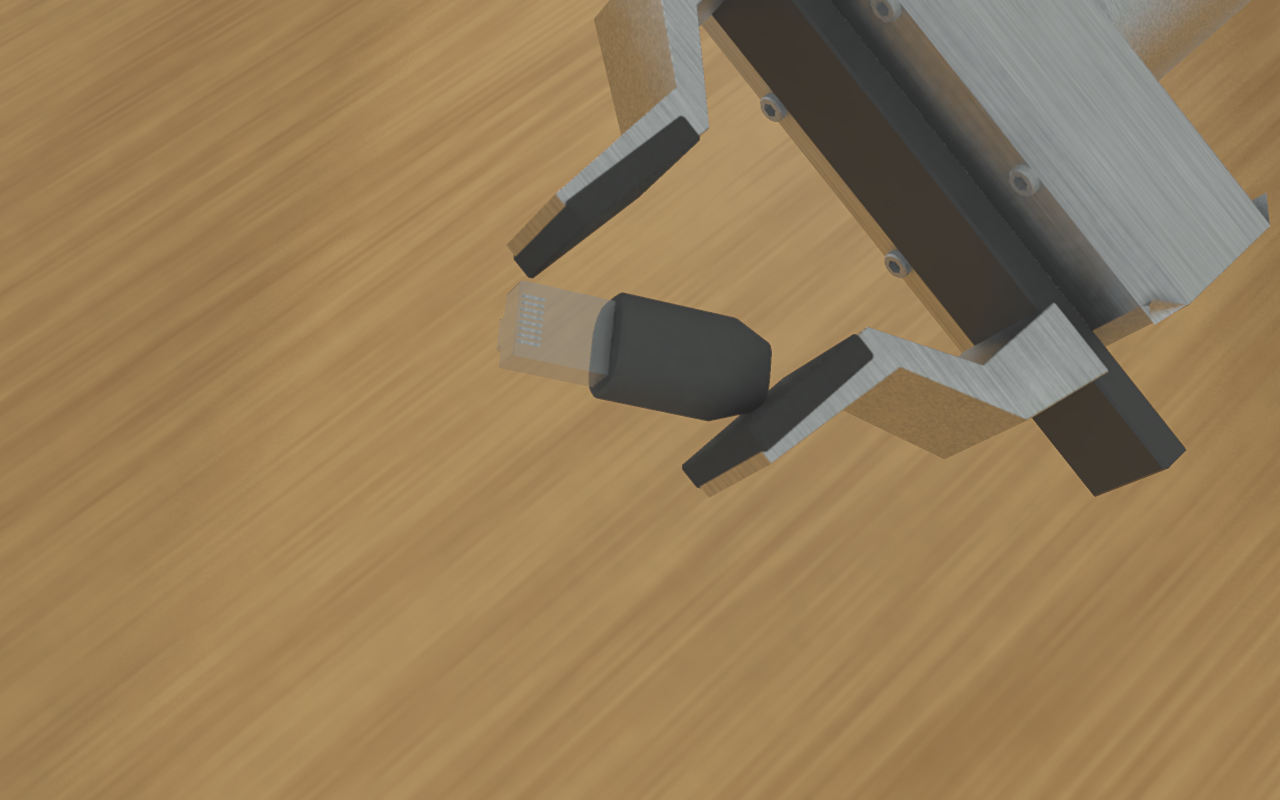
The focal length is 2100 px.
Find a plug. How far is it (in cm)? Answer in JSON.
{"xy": [636, 351], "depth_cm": 30.4}
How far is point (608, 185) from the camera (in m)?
0.302
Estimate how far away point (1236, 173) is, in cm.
48.3
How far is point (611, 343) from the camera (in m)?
0.306
